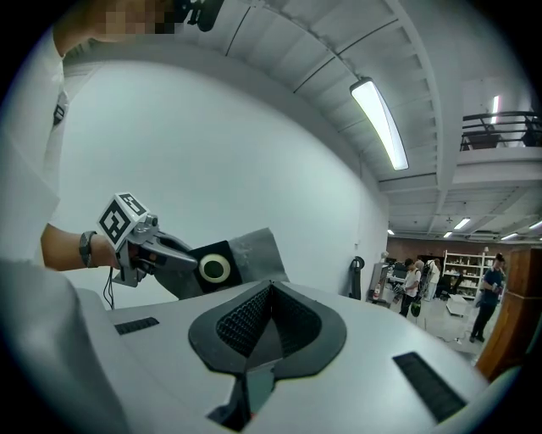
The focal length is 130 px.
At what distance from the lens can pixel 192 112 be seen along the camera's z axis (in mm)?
532

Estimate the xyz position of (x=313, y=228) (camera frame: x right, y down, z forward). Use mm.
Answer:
(337, 82, 1007)

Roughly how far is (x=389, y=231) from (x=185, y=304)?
24.194 feet

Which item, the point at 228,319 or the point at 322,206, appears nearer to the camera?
the point at 228,319

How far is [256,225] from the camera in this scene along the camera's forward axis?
0.750 meters

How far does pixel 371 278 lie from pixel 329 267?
1644 mm

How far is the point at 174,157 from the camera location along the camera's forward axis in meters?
0.513

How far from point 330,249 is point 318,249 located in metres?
0.186

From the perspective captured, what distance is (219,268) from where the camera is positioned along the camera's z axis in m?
0.217

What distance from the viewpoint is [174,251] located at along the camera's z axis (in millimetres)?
181

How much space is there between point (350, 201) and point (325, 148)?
2.151 ft

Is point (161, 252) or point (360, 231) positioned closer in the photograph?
point (161, 252)

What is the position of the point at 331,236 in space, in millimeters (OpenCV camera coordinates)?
(561, 168, 1143)

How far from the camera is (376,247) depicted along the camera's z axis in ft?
6.465

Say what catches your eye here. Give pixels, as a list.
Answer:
- bag (250, 250)

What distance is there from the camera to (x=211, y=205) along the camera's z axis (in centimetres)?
61.9

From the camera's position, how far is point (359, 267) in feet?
4.316

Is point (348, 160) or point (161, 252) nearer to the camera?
point (161, 252)
